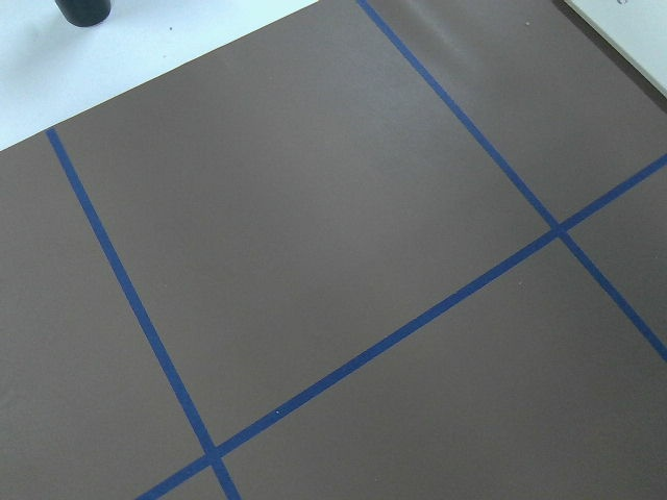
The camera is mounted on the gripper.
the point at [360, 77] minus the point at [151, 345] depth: 11.1 centimeters
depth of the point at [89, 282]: 47.5 centimeters
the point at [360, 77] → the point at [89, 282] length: 36.9 centimeters
